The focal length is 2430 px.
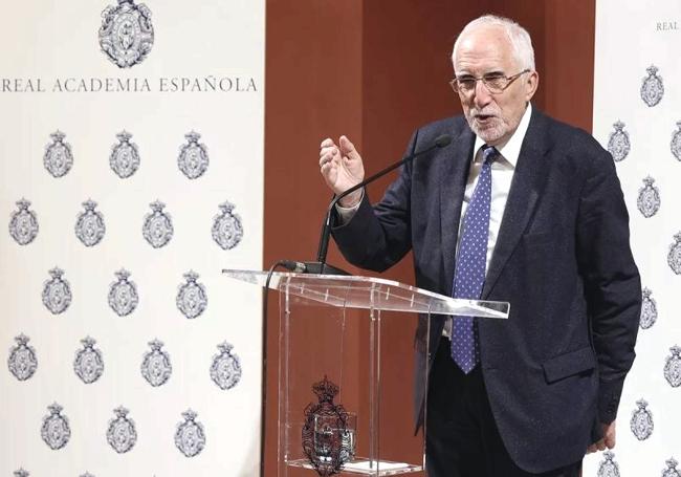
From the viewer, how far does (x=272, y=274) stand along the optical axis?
4785mm

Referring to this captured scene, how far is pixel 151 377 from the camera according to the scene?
8.26 metres

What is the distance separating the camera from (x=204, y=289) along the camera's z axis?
8195 mm

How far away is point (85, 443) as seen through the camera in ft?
27.4

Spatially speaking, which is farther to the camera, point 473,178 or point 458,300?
point 473,178

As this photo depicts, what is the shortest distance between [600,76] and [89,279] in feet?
6.15

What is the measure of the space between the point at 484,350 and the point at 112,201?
3.12 metres

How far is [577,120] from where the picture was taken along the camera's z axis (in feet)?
28.3

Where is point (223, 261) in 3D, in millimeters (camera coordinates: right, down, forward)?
(-393, 78, 8195)

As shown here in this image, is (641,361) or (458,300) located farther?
(641,361)

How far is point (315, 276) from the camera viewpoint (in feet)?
15.5

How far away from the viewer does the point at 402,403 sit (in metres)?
5.09

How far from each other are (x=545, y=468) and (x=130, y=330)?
10.2 ft

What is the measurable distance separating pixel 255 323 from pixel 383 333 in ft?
11.1

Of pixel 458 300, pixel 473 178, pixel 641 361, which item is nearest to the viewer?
pixel 458 300

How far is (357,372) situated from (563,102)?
397 cm

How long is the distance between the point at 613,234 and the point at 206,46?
2.95 metres

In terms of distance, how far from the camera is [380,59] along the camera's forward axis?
863 centimetres

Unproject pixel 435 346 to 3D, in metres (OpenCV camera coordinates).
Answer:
(0.21, 0.24, 5.49)

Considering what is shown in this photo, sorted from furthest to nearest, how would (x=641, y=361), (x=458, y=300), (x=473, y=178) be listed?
(x=641, y=361) → (x=473, y=178) → (x=458, y=300)

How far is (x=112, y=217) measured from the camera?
8.31 m

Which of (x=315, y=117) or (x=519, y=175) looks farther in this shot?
(x=315, y=117)

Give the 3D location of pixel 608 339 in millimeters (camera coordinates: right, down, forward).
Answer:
(617, 232, 5613)
